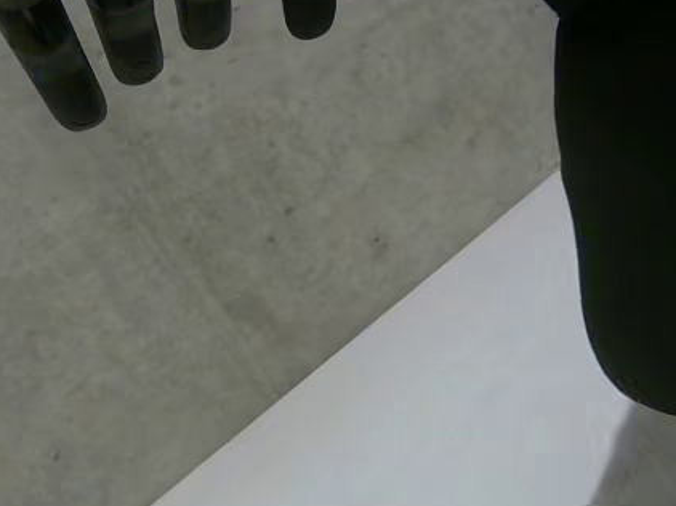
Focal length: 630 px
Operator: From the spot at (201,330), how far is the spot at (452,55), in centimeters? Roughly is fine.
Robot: 49
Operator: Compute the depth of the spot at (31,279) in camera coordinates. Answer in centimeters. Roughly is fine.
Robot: 60
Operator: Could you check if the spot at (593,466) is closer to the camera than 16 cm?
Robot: No.
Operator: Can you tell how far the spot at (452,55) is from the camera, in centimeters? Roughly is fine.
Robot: 84
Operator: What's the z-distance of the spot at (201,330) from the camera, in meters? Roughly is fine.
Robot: 0.67
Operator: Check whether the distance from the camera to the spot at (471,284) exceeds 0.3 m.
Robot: Yes.
